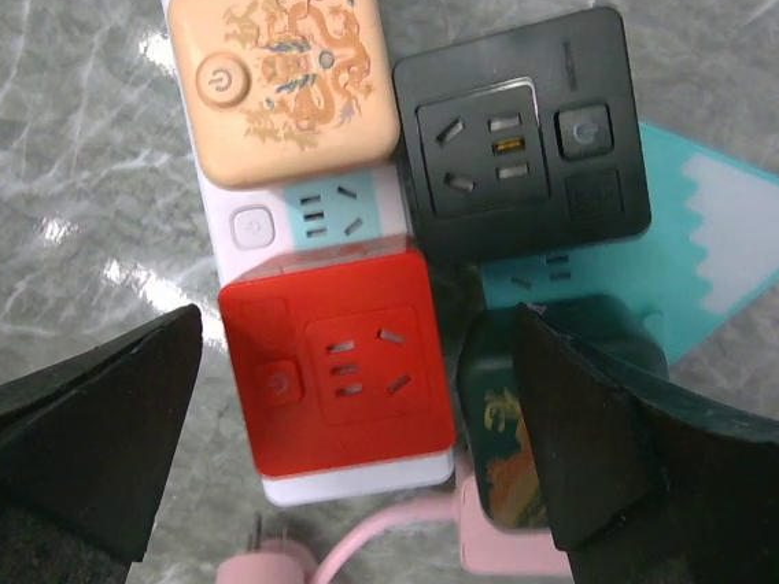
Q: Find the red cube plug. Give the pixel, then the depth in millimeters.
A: (x=338, y=362), 150 mm
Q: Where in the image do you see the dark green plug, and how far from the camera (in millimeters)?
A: (x=513, y=435), 152 mm
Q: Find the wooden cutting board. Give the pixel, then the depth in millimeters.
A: not in the image
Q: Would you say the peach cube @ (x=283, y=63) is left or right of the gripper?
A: left
